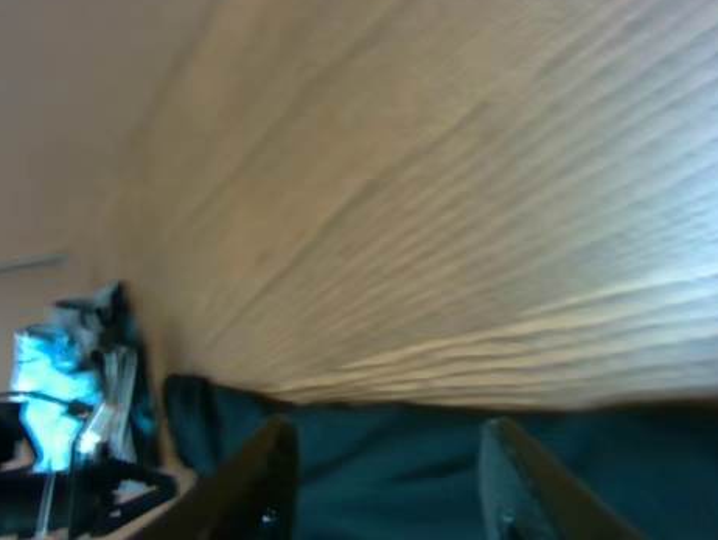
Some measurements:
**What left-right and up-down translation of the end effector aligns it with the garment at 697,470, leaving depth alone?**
right: 135 millimeters, down: 104 millimeters

